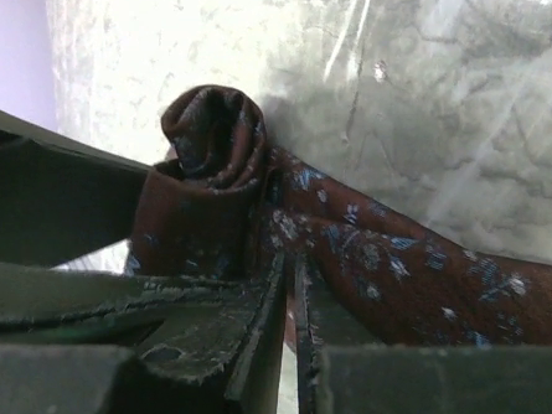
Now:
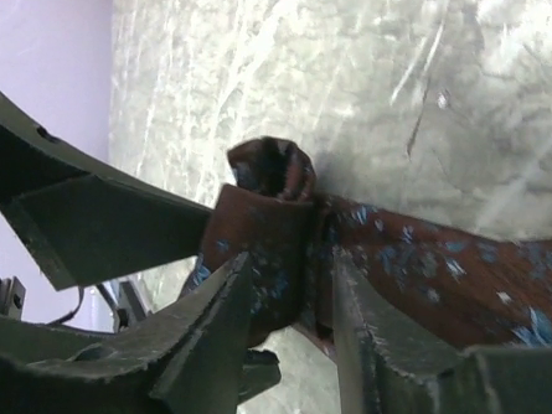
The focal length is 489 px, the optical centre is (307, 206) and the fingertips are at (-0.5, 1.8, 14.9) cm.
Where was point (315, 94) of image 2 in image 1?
[247, 74]
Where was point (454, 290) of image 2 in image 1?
[395, 292]
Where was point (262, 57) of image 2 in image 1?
[190, 36]
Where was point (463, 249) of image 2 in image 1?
[409, 248]
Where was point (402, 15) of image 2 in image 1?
out of view
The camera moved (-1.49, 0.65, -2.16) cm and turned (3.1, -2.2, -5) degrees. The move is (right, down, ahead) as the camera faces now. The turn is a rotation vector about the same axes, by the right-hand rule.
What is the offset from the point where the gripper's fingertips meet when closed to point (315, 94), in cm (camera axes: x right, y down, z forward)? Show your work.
Same point in image 1: (247, 74)
Lens distortion: small
Without the rotation = (247, 74) rotated by (-3.1, 2.2, 5) degrees = (277, 99)
Disparity in x = 277 - 315 = -38 px
Pixels from centre = 277 - 307 = -30 px
Depth = (focal length × move right - pixels from centre × move ahead) / disparity = (489 × (-1.49) - (-30) × (-2.16)) / (-38) = (-728.61 - 64.8) / (-38) = -793.41 / (-38) = 20.9 cm
Right of the camera = (x - centre x) × depth / focal length = (315 - 307) × 20.9 / 489 = 0.3 cm
Down from the camera = (y - centre y) × depth / focal length = (94 - 206) × 20.9 / 489 = -4.8 cm
From the fingertips = (right, down, depth) - fingertips = (0.3, -4.8, 20.9) - (-0.5, 1.8, 14.9) = (0.8, -6.6, 6.0) cm
Between the fingers? no
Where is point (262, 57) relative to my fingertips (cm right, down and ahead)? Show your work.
Same point in image 1: (190, 36)
Lens distortion: small
Without the rotation = (190, 36) rotated by (-3.1, 2.2, 5) degrees = (225, 58)
Disparity in x = 225 - 262 = -37 px
Pixels from centre = 225 - 307 = -82 px
Depth = (focal length × move right - pixels from centre × move ahead) / disparity = (489 × (-1.49) - (-82) × (-2.16)) / (-37) = (-728.61 - 177.12) / (-37) = -905.73 / (-37) = 24.5 cm
Right of the camera = (x - centre x) × depth / focal length = (262 - 307) × 24.5 / 489 = -2.3 cm
Down from the camera = (y - centre y) × depth / focal length = (57 - 206) × 24.5 / 489 = -7.5 cm
From the fingertips = (right, down, depth) - fingertips = (-2.3, -7.5, 24.5) - (-0.5, 1.8, 14.9) = (-1.8, -9.3, 9.6) cm
Between the fingers? no
